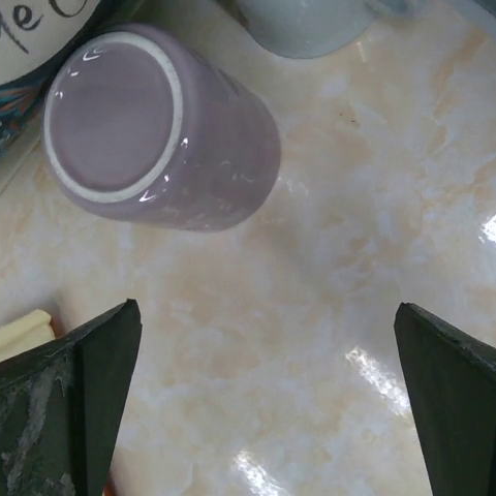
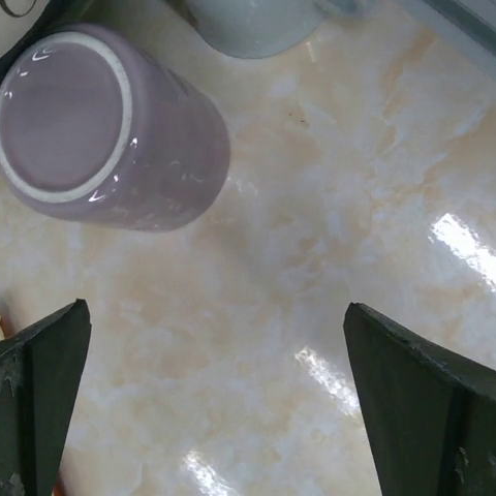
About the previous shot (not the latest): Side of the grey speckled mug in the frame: left.
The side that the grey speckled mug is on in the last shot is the left.
